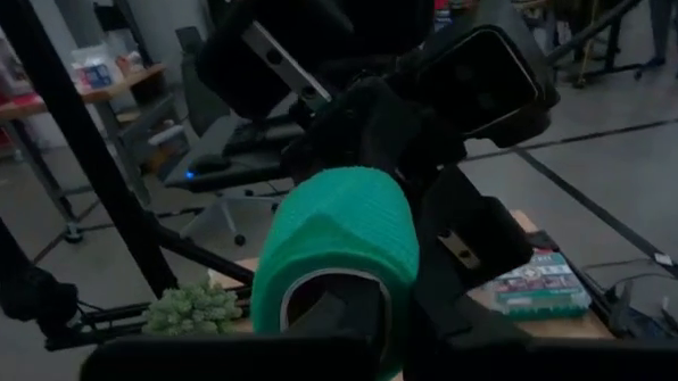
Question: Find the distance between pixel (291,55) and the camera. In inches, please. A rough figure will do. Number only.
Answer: 6

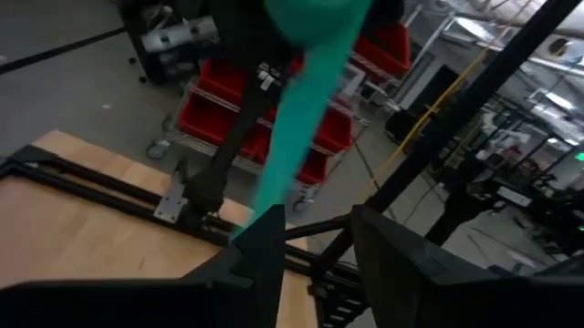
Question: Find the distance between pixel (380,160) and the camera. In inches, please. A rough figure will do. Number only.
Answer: 169

